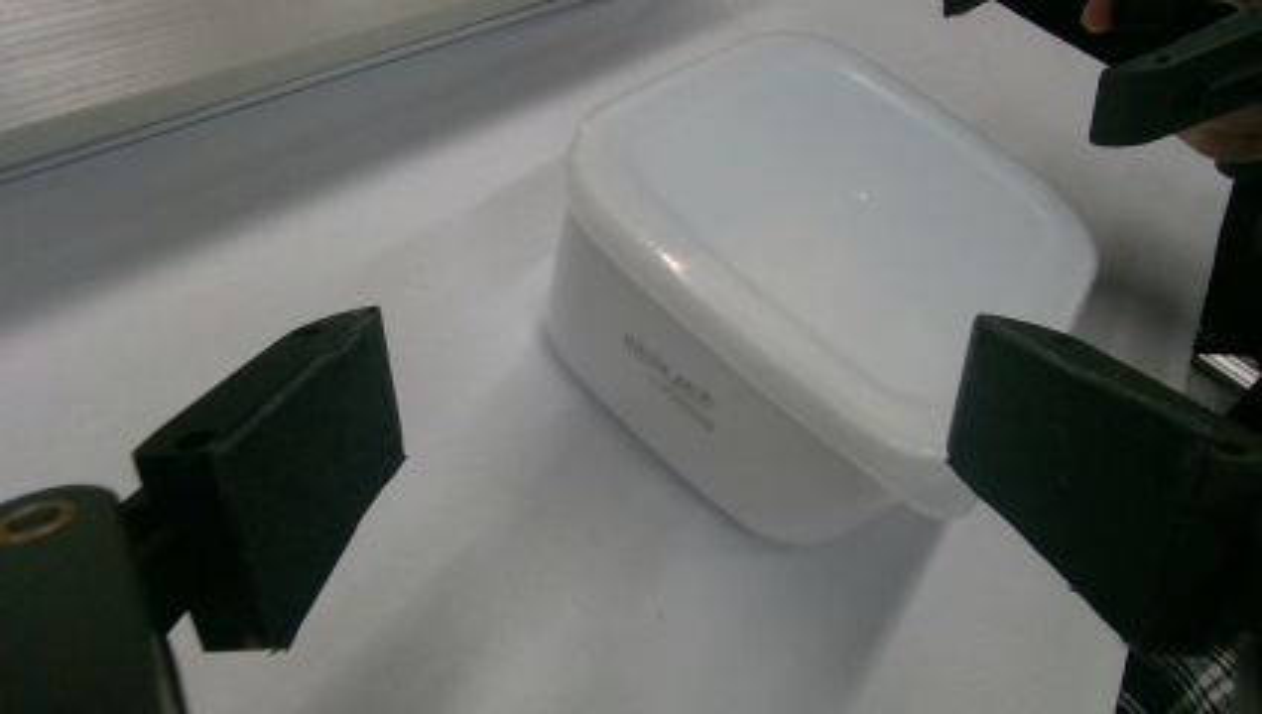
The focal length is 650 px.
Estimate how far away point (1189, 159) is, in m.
0.389
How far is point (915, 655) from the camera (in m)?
0.163
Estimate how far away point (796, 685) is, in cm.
15.1
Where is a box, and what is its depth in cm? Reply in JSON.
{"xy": [805, 281], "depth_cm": 13.5}
